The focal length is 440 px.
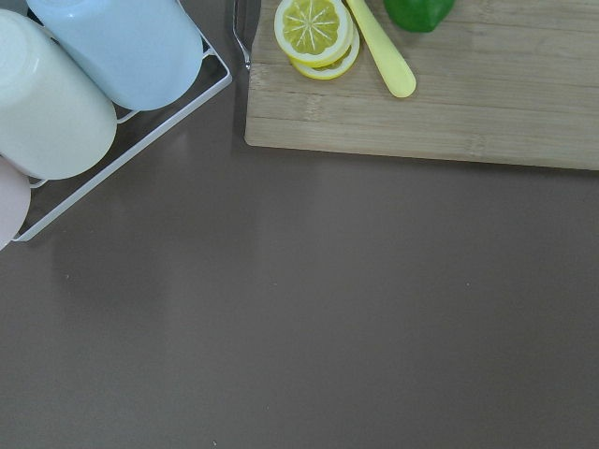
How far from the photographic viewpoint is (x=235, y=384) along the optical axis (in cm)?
36.1

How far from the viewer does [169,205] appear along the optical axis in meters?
0.365

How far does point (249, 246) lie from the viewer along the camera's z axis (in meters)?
0.363

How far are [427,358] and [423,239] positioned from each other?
3.86 inches

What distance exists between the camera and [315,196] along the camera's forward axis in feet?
1.191

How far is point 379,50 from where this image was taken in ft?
1.121

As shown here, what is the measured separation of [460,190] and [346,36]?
0.506 feet

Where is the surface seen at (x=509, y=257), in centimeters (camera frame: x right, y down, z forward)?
(17.3, 2.5, 36.0)

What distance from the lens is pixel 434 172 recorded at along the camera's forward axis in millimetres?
362

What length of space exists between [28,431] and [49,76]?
30.2 centimetres

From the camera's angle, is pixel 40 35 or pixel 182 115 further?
pixel 182 115

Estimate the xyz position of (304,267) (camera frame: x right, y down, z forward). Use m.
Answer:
(0.004, 0.034, 0.362)

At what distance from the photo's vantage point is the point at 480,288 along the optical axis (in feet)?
1.179

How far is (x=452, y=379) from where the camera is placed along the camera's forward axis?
1.175ft

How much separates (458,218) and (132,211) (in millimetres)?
272

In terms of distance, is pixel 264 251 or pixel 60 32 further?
pixel 264 251

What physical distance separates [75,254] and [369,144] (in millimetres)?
261

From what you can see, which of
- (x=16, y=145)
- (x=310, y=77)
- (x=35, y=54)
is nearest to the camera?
(x=35, y=54)

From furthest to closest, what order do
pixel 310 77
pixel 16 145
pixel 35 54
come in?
pixel 310 77 → pixel 16 145 → pixel 35 54

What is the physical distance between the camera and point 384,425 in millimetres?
358

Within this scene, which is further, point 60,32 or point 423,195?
point 423,195

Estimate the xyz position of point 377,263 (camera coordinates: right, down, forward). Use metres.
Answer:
(0.064, 0.030, 0.361)

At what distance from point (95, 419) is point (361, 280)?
0.820 ft
